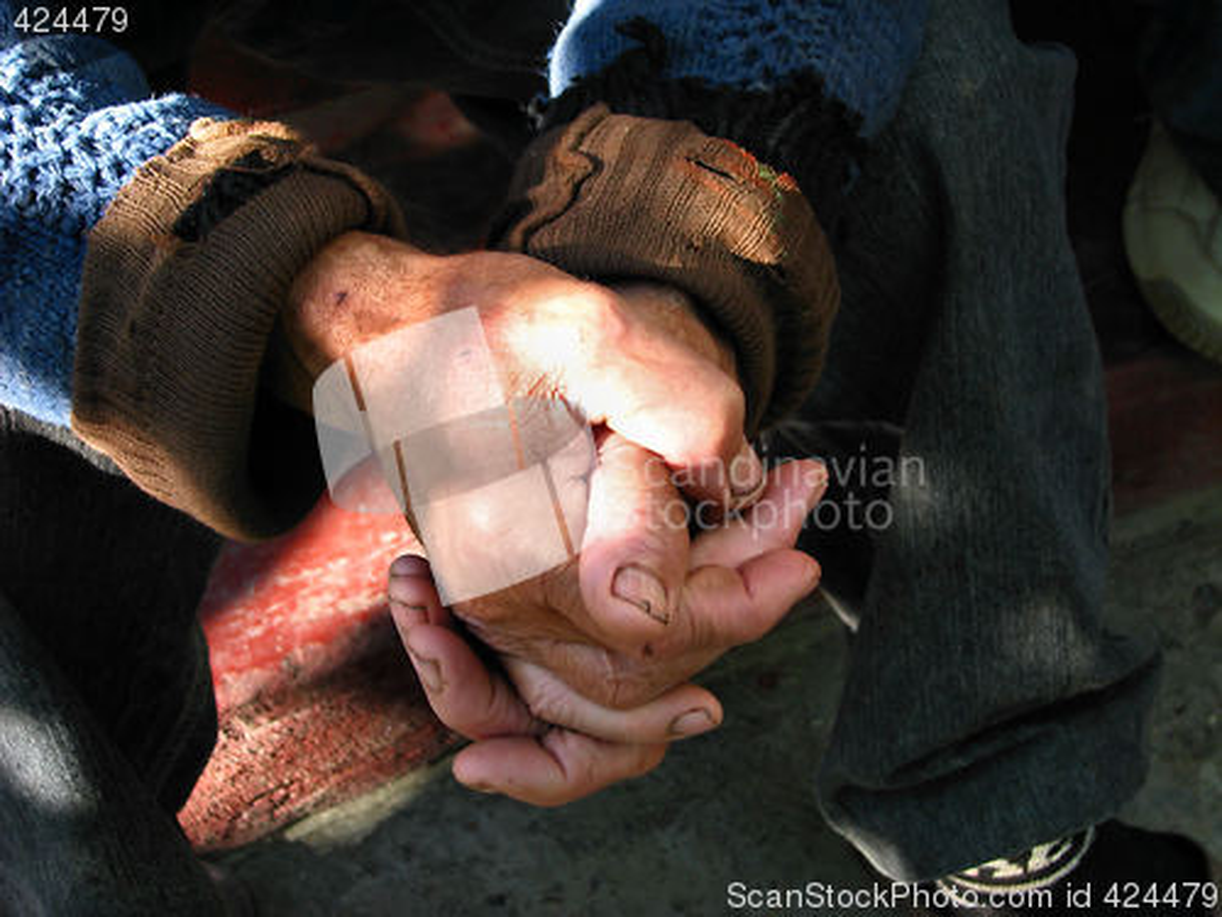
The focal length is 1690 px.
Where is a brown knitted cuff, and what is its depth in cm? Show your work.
Pixel: (206, 311)
Edge pixels: (152, 492), (260, 125)
Span in the image = √((260 - 152)² + (492 - 125)²) = 383 px
True span ≈ 11.5 cm
Depth = focal length · true span / span in the image = 1690 · 11.5 / 383 = 50.7 cm
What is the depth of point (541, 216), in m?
0.54
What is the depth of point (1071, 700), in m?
0.61
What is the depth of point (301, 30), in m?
0.70
